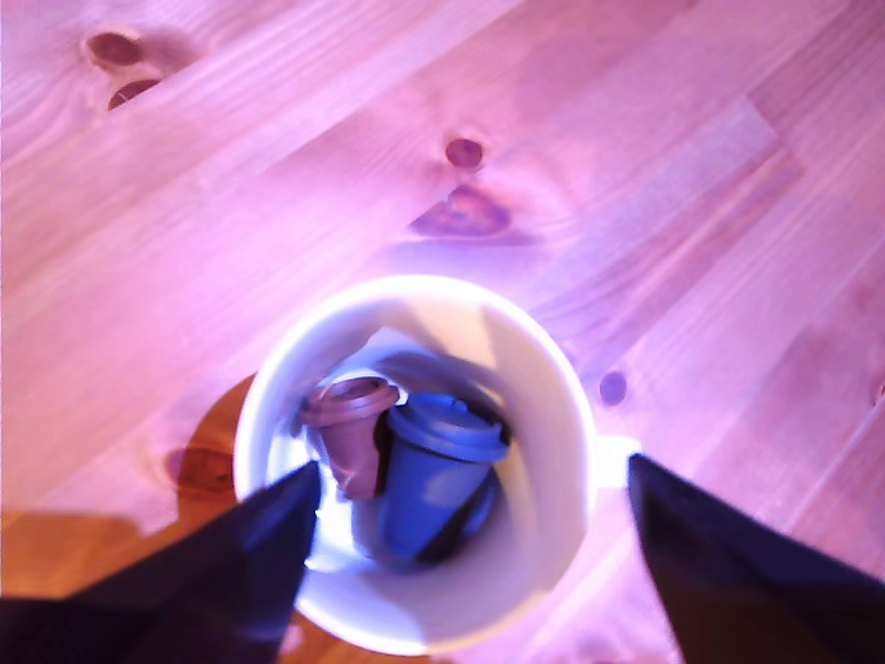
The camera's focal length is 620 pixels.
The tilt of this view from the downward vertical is 19°.
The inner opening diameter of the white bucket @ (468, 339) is 75 mm.
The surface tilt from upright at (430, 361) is 11°.
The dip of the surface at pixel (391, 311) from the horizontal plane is 83°.
